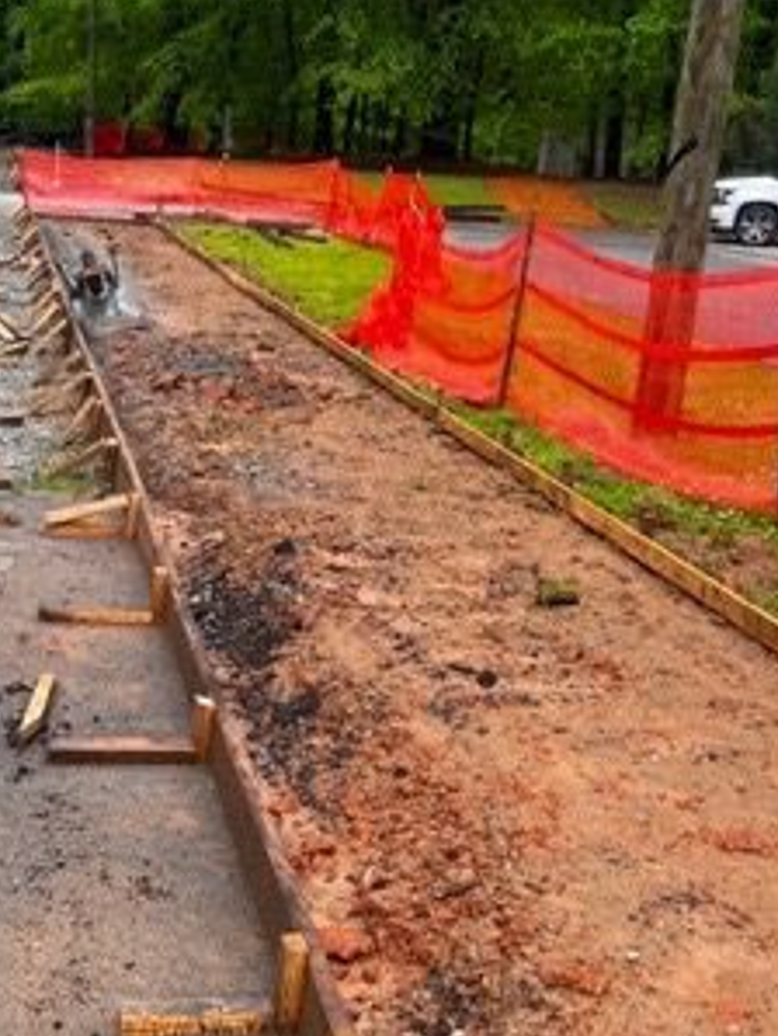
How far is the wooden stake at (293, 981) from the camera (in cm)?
364.5
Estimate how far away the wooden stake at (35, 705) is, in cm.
534.4
